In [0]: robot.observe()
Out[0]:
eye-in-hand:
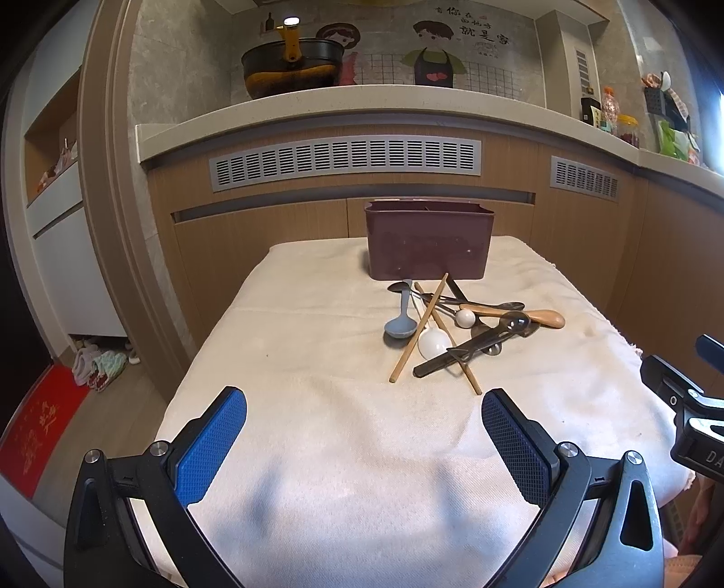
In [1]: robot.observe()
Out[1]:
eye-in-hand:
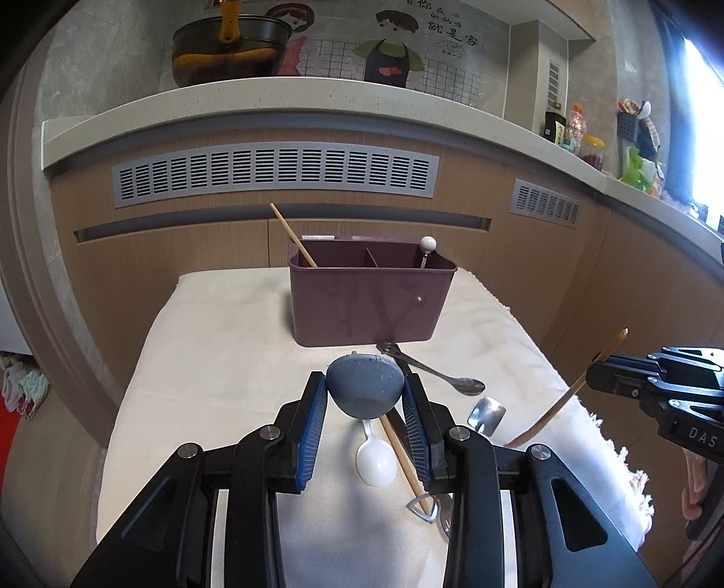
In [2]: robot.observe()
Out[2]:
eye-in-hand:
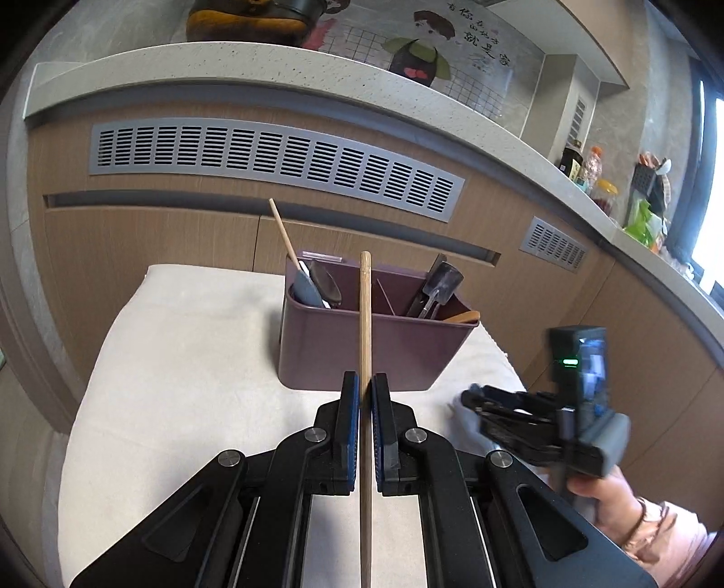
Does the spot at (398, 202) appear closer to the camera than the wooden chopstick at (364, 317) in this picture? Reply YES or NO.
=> NO
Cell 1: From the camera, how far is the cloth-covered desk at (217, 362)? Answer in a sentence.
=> The camera sees the cloth-covered desk at (217, 362) at a depth of 280 mm.
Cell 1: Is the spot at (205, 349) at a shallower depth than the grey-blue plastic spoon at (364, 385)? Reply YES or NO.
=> NO
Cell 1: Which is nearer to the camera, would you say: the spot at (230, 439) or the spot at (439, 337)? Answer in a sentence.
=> Weighing the spot at (230, 439) against the spot at (439, 337) for camera distance, the nearer is the spot at (230, 439).
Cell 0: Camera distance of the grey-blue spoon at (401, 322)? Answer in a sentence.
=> The grey-blue spoon at (401, 322) has a depth from the camera of 303 mm.
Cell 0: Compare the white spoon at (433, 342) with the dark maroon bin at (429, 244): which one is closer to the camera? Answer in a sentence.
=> Looking at the white spoon at (433, 342) and the dark maroon bin at (429, 244), what sits nearer the lens is the white spoon.
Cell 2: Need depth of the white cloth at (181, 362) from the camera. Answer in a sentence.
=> The camera sees the white cloth at (181, 362) at a depth of 234 mm.
